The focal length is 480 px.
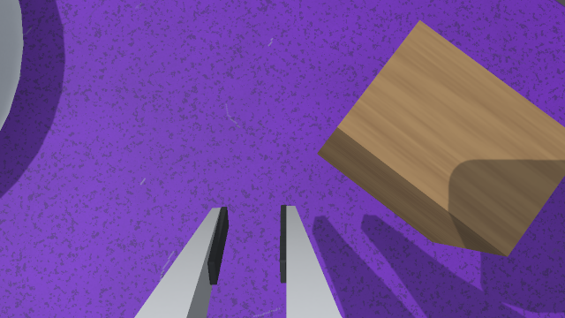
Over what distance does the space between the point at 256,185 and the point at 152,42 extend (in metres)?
0.07

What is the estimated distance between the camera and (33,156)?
0.18 m

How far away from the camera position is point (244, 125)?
0.18 metres

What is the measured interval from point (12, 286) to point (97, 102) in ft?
0.24

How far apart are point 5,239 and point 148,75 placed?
0.08 m

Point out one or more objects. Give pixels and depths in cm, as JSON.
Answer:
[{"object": "block", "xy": [449, 147], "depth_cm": 12.6}]

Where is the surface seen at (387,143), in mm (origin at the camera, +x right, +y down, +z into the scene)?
(28, -4, 126)

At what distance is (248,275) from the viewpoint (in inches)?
7.04

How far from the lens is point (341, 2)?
191mm

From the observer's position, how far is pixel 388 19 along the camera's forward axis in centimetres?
19.1

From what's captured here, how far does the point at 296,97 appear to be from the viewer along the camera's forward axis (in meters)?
0.19

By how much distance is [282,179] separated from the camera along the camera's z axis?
183 mm

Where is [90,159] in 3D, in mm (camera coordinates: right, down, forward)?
(-73, 0, 182)

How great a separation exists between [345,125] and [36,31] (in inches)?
5.30

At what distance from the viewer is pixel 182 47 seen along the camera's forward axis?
18.8cm
